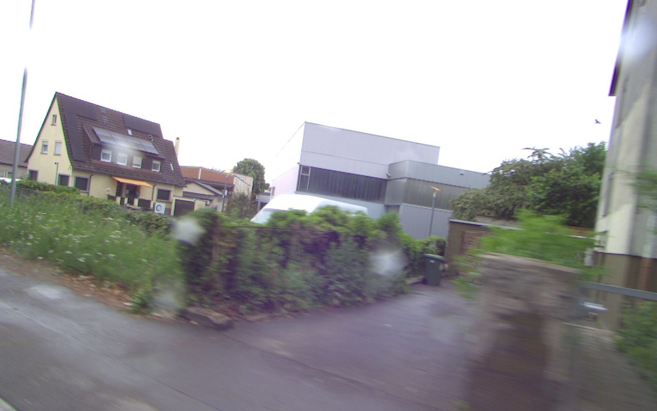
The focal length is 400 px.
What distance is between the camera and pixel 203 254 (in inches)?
209

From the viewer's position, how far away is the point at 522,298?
3281 mm

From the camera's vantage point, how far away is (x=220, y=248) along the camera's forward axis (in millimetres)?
5397

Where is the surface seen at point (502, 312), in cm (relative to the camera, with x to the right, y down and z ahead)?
(144, 86, 338)

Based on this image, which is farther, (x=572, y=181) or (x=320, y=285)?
(x=572, y=181)

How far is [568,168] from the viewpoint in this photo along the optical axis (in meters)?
25.9

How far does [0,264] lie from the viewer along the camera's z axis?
674 cm

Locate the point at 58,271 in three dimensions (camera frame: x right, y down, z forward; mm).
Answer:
(-4475, 1050, 6465)

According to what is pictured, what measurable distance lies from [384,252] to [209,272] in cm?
652

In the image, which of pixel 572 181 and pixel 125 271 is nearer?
pixel 125 271

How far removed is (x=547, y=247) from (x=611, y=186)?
11.4m

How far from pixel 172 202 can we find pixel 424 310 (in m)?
42.2

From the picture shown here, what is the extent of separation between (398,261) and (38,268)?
8741 mm

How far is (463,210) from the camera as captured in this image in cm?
2828

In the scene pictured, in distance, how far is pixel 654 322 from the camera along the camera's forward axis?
6814 millimetres

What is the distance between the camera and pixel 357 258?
8353 millimetres

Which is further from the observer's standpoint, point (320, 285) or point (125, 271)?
point (320, 285)

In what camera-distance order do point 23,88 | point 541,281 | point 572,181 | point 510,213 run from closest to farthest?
point 541,281
point 23,88
point 572,181
point 510,213

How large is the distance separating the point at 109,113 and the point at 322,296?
45.6 meters

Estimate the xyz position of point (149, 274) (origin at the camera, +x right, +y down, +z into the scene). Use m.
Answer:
(-2.82, 1.05, 6.19)

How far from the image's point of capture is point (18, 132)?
1059 cm

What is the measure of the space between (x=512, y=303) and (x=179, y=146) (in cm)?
5488

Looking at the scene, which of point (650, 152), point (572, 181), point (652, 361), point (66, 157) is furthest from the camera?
point (66, 157)
